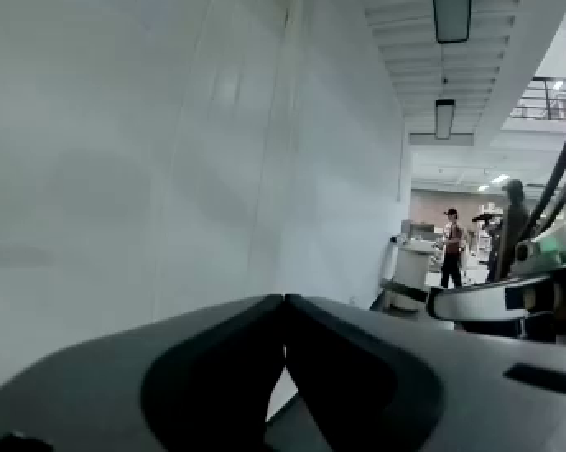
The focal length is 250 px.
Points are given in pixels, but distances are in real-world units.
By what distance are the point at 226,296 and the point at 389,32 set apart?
7.191 ft

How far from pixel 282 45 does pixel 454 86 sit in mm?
2512

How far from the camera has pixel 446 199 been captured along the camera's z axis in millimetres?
5444

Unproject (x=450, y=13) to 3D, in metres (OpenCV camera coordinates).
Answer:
(0.918, -1.078, 0.873)

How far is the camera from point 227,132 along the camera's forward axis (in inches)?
24.21

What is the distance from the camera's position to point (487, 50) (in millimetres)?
1425

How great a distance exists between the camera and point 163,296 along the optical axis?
0.55 metres

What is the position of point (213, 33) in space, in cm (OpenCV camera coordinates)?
(-17.8, -48.0, 49.3)

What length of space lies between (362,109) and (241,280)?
139.9 cm

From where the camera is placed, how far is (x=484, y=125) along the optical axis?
107.99 inches

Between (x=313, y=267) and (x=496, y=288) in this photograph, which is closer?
(x=496, y=288)

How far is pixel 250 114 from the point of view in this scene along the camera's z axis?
67.3 centimetres

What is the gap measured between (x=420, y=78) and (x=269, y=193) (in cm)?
243.2

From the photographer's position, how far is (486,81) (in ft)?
6.17

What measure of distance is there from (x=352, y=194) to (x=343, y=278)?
21.98 inches

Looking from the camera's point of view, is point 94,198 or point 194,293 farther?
point 194,293

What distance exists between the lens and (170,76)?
0.44 metres

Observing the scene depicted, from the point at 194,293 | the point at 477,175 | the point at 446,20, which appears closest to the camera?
the point at 194,293

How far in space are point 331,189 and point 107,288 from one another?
106.6cm

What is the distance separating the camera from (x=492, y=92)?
1.98 meters

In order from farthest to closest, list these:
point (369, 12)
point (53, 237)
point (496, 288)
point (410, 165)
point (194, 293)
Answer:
point (410, 165) → point (369, 12) → point (194, 293) → point (53, 237) → point (496, 288)

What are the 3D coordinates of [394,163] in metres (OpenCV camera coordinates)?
(1.312, -0.700, 2.712)

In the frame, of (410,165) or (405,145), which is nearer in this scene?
(405,145)
